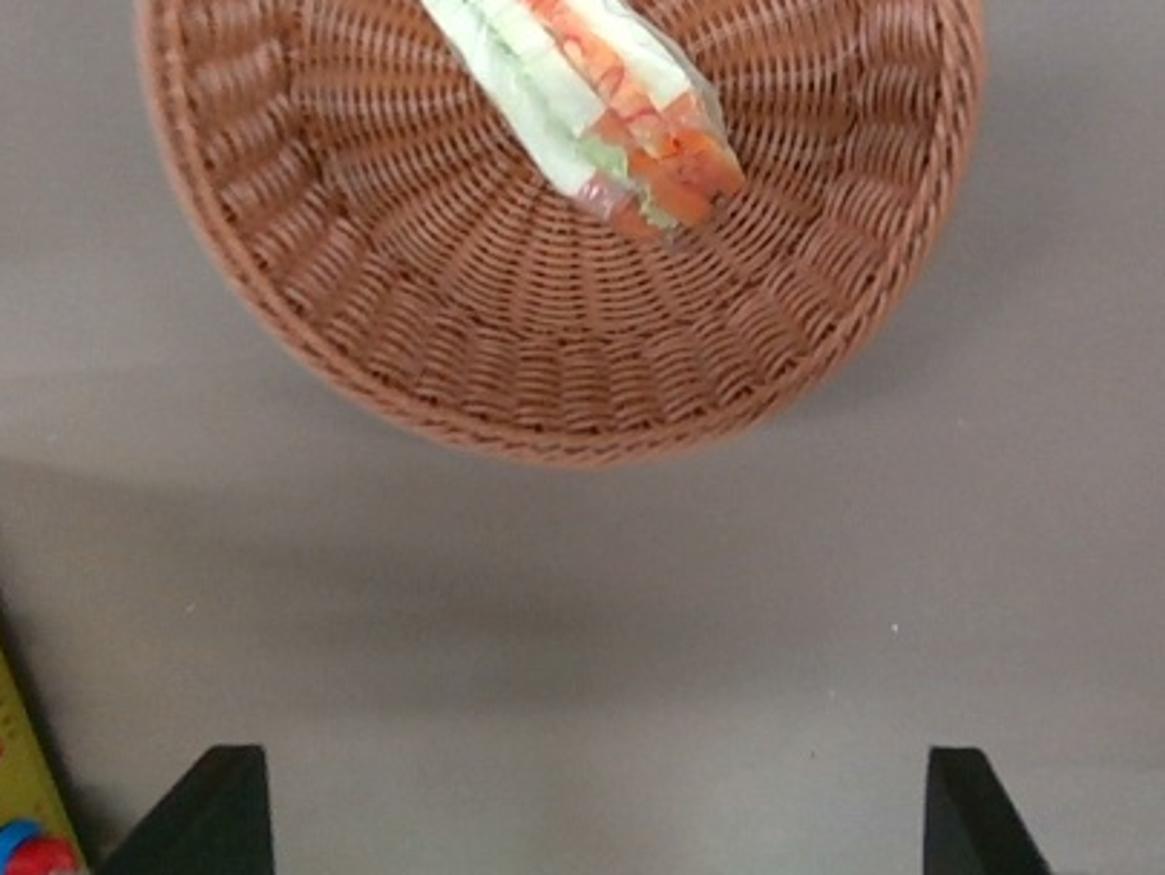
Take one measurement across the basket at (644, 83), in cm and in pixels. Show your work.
Physical size ≈ 29.1 cm
Endpoints: (148, 83), (982, 83)
Size in the image = 982 - 148 = 834 px
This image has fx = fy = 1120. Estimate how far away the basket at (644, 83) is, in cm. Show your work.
Distance from the camera = focal length · physical size / size in the image = 1120 · 29.1 / 834 = 39.1 cm
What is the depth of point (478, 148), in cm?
43.3
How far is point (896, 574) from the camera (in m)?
0.538
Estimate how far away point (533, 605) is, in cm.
54.9
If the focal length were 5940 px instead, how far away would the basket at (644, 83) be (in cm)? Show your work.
Distance from the camera = focal length · physical size / size in the image = 5940 · 29.1 / 834 = 207.3 cm
